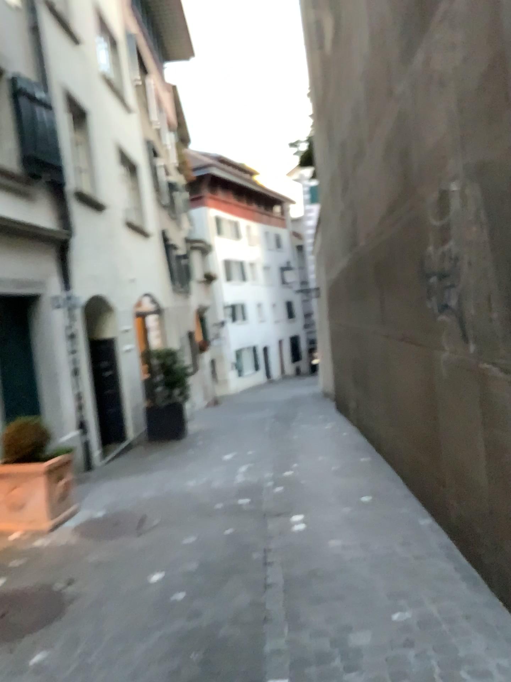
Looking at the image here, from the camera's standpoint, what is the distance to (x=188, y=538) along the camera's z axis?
13.5ft

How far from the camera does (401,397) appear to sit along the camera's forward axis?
4.40m

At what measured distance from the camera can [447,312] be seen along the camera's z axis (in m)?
3.01

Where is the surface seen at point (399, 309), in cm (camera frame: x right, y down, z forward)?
(108, -18, 426)

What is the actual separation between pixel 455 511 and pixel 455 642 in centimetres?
91

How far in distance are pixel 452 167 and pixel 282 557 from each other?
2482 mm

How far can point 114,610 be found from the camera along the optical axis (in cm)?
311

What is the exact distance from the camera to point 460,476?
10.0 ft

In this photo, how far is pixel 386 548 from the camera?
352 cm

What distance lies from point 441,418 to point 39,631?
8.04 feet

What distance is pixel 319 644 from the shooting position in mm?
2557

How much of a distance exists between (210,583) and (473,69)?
295 centimetres

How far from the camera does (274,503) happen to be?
473cm

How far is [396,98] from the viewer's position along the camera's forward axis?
3762mm

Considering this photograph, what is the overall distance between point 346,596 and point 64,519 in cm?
285

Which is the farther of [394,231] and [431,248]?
[394,231]

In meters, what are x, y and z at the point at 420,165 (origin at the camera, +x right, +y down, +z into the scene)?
(0.95, -0.97, 3.29)

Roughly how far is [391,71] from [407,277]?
1.40m

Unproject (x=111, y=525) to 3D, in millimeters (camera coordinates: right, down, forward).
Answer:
(-1146, 1536, 4605)
